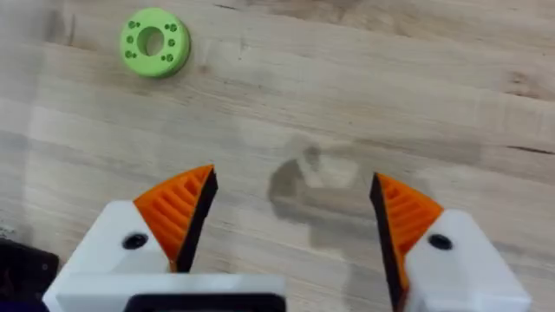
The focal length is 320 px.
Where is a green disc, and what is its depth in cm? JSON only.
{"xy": [151, 21], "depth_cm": 40.7}
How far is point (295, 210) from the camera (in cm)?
40.0
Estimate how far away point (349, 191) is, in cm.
39.1
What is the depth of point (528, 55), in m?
0.365
